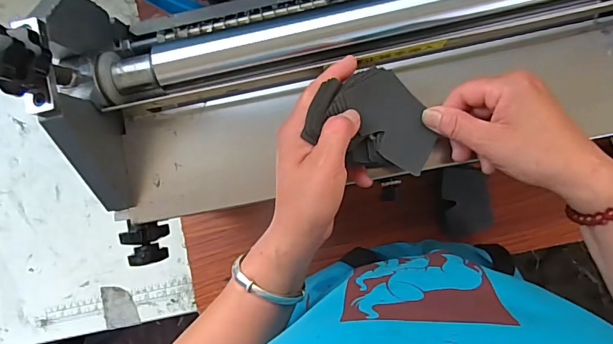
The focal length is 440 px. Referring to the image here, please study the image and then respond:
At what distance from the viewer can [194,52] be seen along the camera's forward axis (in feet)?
1.249

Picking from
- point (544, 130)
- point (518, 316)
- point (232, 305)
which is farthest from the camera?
point (232, 305)

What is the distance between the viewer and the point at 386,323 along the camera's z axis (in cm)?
24.5

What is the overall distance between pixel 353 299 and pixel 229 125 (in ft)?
0.660

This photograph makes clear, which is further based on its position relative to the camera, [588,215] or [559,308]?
[588,215]

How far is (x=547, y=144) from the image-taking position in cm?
29.2

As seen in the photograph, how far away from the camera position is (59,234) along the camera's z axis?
62.2 centimetres

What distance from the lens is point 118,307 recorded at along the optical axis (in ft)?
2.021

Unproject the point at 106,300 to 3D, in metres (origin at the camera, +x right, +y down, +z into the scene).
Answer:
(-0.279, 0.179, 0.616)

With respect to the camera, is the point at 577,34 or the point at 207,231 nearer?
the point at 577,34

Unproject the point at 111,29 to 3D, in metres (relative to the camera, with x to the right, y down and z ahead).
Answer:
(-0.195, -0.142, 0.440)

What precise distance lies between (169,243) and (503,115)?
460mm

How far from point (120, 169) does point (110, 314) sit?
30.6 cm

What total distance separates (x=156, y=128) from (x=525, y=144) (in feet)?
1.021

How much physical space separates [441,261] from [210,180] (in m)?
0.213

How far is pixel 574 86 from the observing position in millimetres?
398

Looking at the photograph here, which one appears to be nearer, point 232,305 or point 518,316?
point 518,316

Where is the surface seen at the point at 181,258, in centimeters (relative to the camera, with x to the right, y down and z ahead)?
(-17.2, 12.0, 60.7)

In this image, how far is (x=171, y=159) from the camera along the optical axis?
411 mm

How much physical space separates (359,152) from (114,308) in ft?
1.499

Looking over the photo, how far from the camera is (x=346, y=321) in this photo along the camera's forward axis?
0.252 meters

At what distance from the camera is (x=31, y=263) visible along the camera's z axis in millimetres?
627

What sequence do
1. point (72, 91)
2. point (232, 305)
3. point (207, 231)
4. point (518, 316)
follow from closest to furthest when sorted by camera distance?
point (518, 316)
point (232, 305)
point (72, 91)
point (207, 231)
